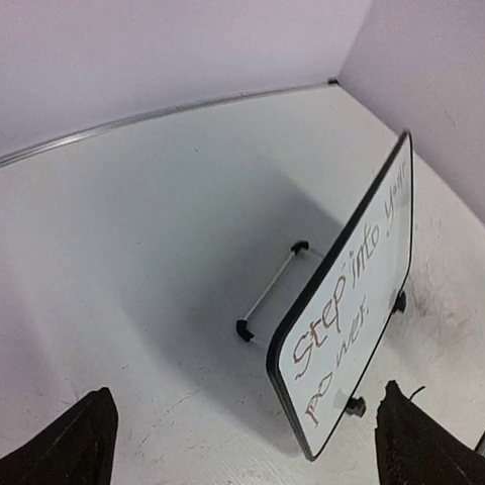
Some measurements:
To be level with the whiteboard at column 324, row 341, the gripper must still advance 10.6 centimeters.
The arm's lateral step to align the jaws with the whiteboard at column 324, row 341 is 5.0 centimeters to the right.
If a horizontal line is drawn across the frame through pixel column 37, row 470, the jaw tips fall above it.
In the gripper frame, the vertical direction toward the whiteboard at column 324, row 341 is down.
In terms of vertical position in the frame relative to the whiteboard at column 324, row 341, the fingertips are further down.
